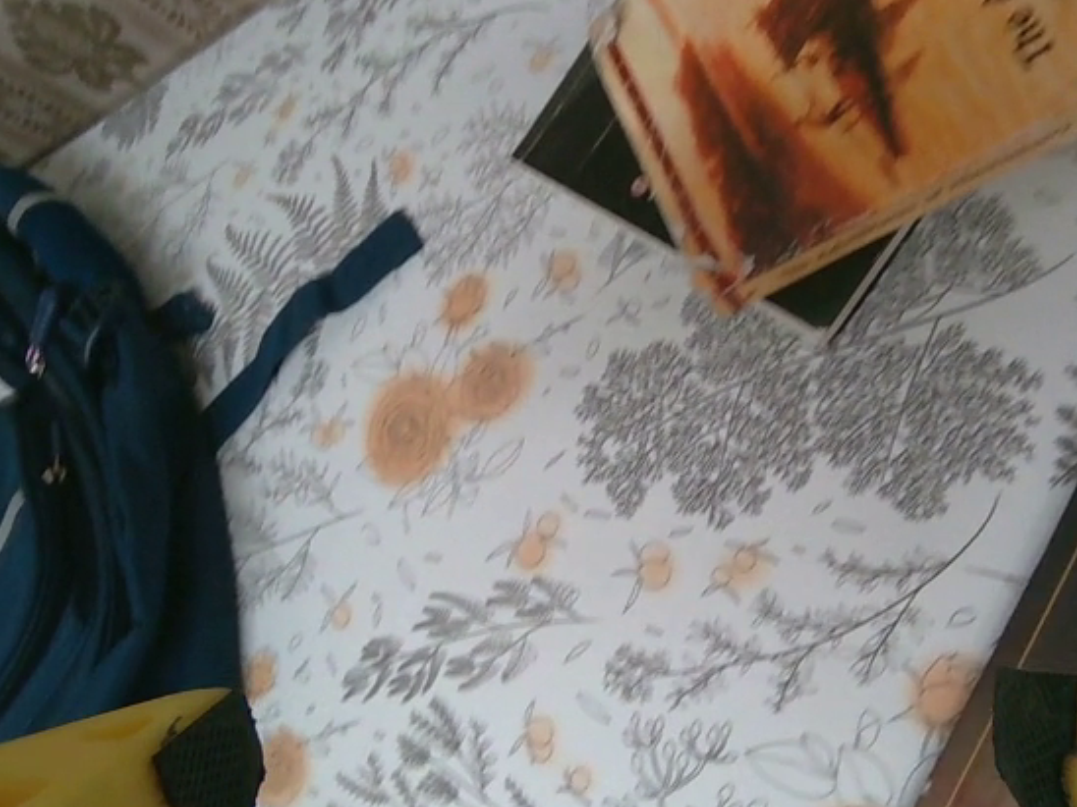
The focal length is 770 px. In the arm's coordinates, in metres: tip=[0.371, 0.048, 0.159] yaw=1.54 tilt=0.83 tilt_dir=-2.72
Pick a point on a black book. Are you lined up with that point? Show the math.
Black book: pixel (592, 154)
Where the gripper would land if lowered straight down: (847, 679)
Offset right in the picture ≈ -0.069 m
Offset up in the picture ≈ 0.183 m
Picture right, in the arm's axes = (cos(yaw), sin(yaw)) = (cos(1.54), sin(1.54)) = (0.031, 1.000)
Picture up, in the arm's axes = (-sin(yaw), cos(yaw)) = (-1.000, 0.031)
Move = offset right * picture right + offset up * picture up = -0.069 * (0.031, 1.000) + 0.183 * (-1.000, 0.031) = (-0.185, -0.063) m
New position = tip + move = (0.371, 0.048) + (-0.185, -0.063) = (0.186, -0.015) m
Distance to move = sqrt((-0.185)^2 + (-0.063)^2) = 0.195 m
Lined up (within 0.02 m)? 0.195 >= 0.02, so no
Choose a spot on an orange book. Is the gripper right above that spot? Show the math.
Orange book: pixel (891, 95)
Where the gripper would land if lowered straight down: (847, 679)
Offset right in the picture ≈ 0.034 m
Offset up in the picture ≈ 0.156 m
Picture right, in the arm's axes = (cos(yaw), sin(yaw)) = (cos(1.54), sin(1.54)) = (0.031, 1.000)
Picture up, in the arm's axes = (-sin(yaw), cos(yaw)) = (-1.000, 0.031)
Move = offset right * picture right + offset up * picture up = 0.034 * (0.031, 1.000) + 0.156 * (-1.000, 0.031) = (-0.155, 0.039) m
New position = tip + move = (0.371, 0.048) + (-0.155, 0.039) = (0.216, 0.087) m
Distance to move = sqrt((-0.155)^2 + 0.039^2) = 0.160 m
Lined up (within 0.02 m)? 0.160 >= 0.02, so no
